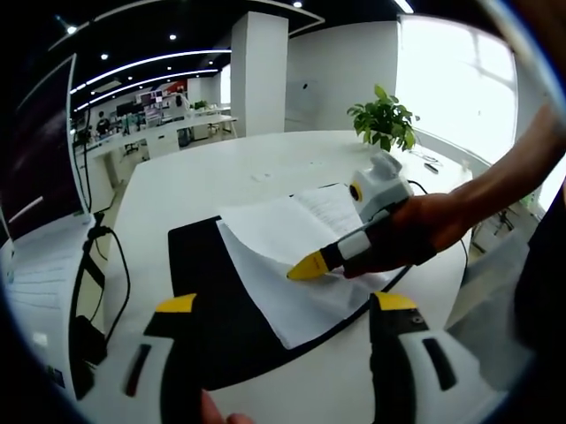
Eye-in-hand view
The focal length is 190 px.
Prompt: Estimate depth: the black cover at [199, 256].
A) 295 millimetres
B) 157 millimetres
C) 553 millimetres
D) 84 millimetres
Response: A

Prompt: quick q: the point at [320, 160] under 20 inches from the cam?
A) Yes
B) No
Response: B

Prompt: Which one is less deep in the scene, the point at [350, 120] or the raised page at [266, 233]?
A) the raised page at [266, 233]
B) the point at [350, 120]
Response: A

